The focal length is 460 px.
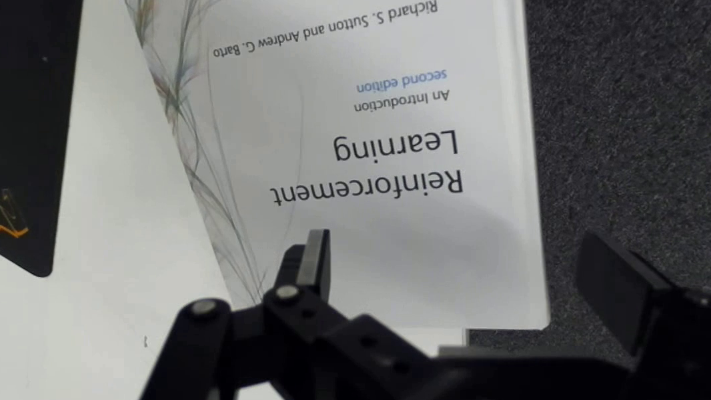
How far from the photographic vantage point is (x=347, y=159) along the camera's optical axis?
0.727 feet

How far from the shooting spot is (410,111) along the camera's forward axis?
7.99 inches

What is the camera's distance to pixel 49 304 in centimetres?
41.2

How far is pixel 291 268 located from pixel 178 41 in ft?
0.498

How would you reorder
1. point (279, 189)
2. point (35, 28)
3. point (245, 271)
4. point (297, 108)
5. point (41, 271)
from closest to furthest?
point (297, 108)
point (279, 189)
point (245, 271)
point (35, 28)
point (41, 271)

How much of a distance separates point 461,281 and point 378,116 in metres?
0.093

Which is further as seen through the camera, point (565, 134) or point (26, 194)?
point (565, 134)

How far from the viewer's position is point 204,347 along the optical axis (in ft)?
0.312

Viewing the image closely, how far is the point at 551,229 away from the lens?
1.019 meters

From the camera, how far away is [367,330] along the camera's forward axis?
0.095 metres

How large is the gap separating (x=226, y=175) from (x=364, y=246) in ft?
0.275

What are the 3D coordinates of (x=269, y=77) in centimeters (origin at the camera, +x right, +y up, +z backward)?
(-4.1, 5.8, -21.7)

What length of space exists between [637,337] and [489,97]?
0.350 feet

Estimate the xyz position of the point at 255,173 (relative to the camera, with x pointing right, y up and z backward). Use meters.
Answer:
(-0.052, 0.014, -0.241)

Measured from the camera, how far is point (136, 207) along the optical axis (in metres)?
0.333

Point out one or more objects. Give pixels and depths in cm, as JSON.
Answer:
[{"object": "mid-frame Reinforcement Learning book", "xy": [369, 119], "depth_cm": 21.0}, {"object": "bench", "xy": [97, 345], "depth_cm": 41.5}]

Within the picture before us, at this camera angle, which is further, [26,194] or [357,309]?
[26,194]

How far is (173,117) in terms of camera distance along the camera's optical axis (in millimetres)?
243
